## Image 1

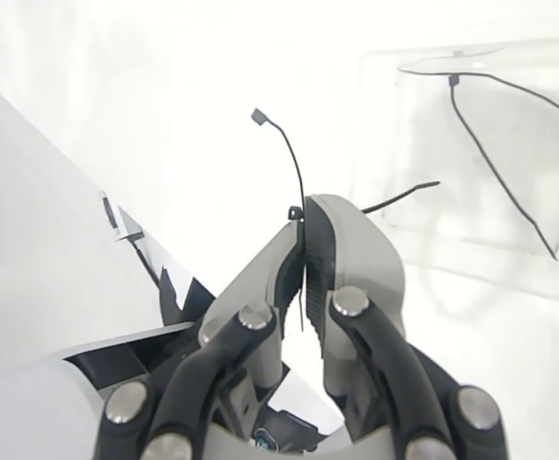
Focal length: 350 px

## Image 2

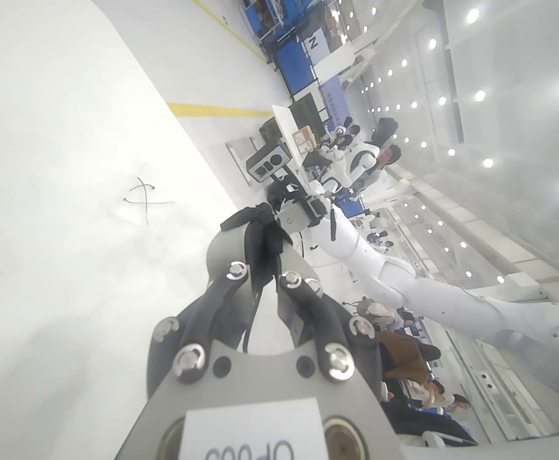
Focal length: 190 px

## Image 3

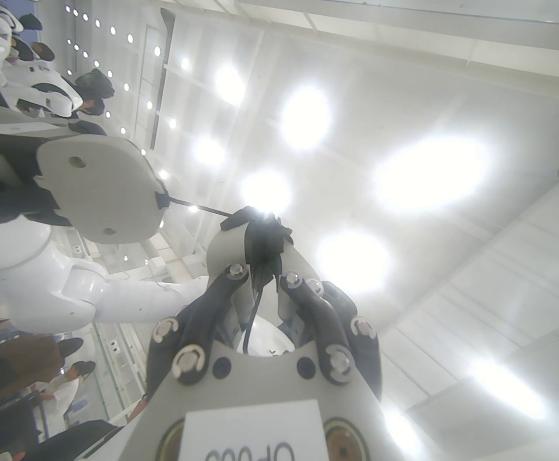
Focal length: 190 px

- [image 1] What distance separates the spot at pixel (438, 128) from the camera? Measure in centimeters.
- Its depth is about 17 centimetres.
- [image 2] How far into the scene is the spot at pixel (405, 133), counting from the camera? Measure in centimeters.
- About 566 centimetres.
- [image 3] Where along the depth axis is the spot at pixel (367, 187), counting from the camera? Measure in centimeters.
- The camera is 385 centimetres from the spot at pixel (367, 187).
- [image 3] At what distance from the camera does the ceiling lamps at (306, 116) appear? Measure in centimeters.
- 391 centimetres.
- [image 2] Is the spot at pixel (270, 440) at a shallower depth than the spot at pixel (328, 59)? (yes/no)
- Yes.
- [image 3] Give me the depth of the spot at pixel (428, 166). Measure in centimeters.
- It's about 343 centimetres away.
